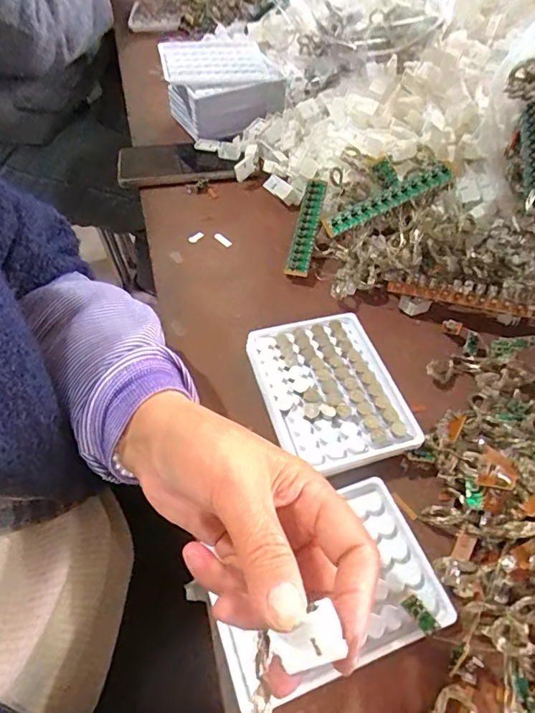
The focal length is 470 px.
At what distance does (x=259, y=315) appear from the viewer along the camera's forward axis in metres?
0.437

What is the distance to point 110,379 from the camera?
272mm

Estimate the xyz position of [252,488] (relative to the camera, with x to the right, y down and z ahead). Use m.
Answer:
(-0.007, 0.060, 0.216)

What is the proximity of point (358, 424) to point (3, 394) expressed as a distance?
0.741ft

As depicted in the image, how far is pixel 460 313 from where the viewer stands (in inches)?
17.45

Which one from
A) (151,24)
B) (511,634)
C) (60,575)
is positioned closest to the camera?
(511,634)

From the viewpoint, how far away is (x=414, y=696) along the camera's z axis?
10.06 inches

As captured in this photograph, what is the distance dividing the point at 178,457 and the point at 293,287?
26.2 cm

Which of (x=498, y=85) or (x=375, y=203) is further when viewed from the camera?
(x=498, y=85)

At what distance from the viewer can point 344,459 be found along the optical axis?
1.063 feet

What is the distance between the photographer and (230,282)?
46.0 centimetres

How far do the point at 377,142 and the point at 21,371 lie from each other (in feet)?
1.382

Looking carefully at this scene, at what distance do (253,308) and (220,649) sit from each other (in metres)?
0.274

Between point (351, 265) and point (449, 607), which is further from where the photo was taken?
point (351, 265)

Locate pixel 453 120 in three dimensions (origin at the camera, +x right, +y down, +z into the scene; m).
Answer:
(0.201, -0.254, 0.510)

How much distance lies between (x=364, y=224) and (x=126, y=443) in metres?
0.303

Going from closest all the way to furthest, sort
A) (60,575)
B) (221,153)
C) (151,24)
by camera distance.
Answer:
1. (60,575)
2. (221,153)
3. (151,24)

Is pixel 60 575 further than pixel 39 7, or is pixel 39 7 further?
pixel 39 7

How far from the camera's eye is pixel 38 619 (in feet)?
0.897

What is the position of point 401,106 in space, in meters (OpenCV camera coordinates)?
(0.155, -0.289, 0.547)

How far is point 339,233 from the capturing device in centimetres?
45.8

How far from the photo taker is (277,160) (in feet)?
1.927

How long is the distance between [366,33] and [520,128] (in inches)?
9.71
